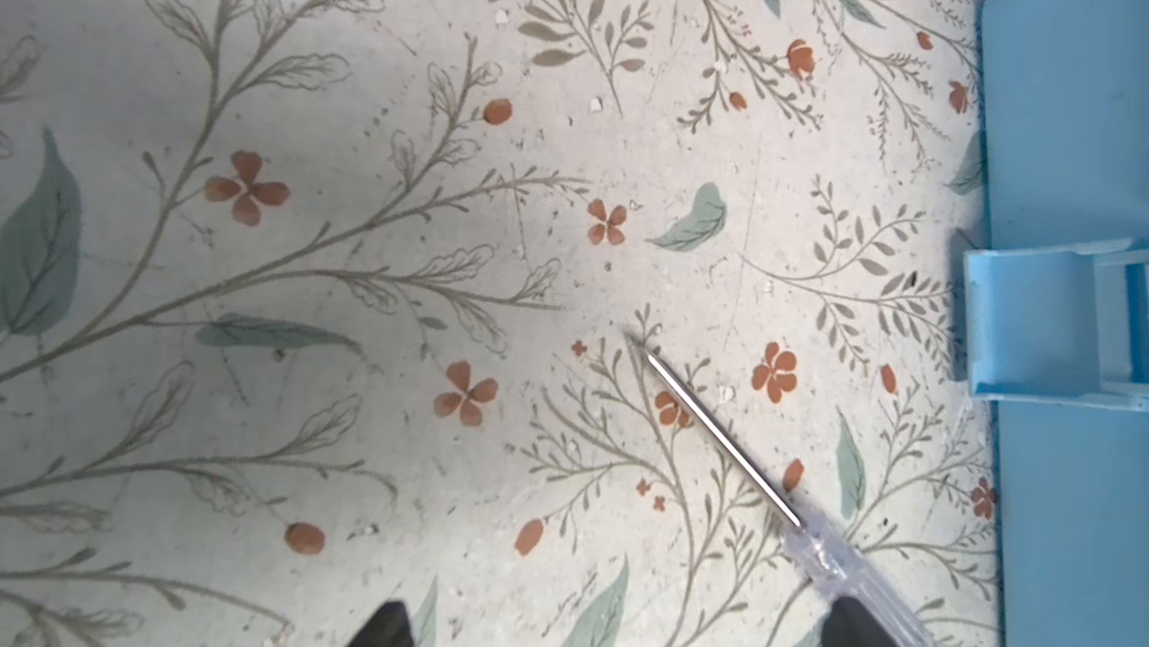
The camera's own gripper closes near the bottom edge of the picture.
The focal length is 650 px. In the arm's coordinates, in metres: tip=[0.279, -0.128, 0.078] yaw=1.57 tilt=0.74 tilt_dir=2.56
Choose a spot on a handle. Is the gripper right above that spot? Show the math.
Handle: at (844, 575)
Spot straight below the gripper: (481, 533)
Gap right in the picture ≈ 0.111 m
Gap up in the picture ≈ -0.024 m
Picture right, in the arm's axes = (cos(yaw), sin(yaw)) = (cos(1.57), sin(1.57)) = (0.001, 1.000)
Picture up, in the arm's axes = (-sin(yaw), cos(yaw)) = (-1.000, 0.001)
Move = gap right · picture right + gap up · picture up = 0.111 · (0.001, 1.000) + (-0.024) · (-1.000, 0.001) = (0.024, 0.111) m
Goal = tip + move = (0.279, -0.128) + (0.024, 0.111) = (0.303, -0.017) m
Distance to move = √(0.024² + 0.111²) = 0.114 m
Lined up (within 0.02 m)? 0.114 ≥ 0.02, so no
